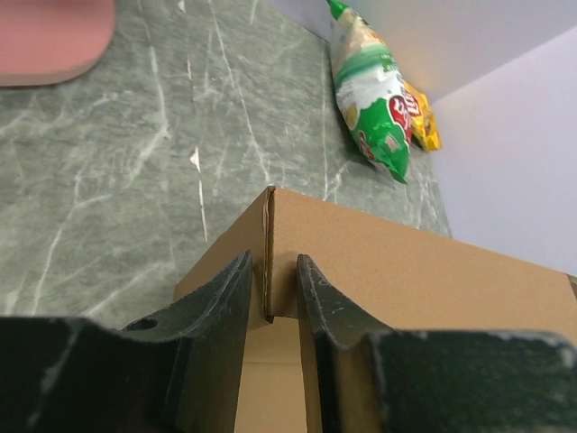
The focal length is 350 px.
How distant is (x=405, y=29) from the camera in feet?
2.07

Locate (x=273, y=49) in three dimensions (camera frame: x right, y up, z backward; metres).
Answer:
(-0.020, 0.243, -0.503)

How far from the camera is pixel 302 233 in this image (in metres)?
0.16

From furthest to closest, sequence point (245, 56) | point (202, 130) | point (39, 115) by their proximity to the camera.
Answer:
point (245, 56)
point (202, 130)
point (39, 115)

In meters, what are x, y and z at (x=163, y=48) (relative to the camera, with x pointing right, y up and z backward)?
(-0.130, 0.180, -0.369)

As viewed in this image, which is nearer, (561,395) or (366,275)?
(561,395)

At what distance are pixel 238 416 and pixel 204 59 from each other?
1.212ft

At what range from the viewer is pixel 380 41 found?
519mm

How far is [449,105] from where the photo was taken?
81.5 cm

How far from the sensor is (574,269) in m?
0.63

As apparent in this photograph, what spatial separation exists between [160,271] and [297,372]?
158mm

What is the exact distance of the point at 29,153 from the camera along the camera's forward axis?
0.26m

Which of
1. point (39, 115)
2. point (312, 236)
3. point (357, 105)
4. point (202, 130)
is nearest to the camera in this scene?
point (312, 236)

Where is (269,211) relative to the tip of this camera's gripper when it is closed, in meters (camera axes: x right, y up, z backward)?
(-0.002, 0.021, -0.012)

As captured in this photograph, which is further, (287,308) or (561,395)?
(287,308)

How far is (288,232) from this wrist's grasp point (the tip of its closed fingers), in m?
0.01

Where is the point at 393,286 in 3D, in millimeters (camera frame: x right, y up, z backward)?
(53, -34, -177)

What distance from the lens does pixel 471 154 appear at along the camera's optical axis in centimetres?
77.2

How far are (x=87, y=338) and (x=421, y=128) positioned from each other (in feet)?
2.46

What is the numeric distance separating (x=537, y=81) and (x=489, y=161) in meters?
0.17

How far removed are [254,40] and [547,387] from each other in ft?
1.72

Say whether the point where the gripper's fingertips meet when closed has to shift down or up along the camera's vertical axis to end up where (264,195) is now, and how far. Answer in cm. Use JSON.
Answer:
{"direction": "up", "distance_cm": 2.9}

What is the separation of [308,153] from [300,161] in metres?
0.03

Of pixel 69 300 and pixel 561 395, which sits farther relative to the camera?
pixel 69 300

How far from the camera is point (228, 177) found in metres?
0.38

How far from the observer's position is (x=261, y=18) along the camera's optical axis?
50.5cm

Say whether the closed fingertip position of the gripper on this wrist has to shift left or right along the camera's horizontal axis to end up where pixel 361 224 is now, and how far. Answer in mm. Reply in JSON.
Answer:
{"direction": "right", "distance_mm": 45}
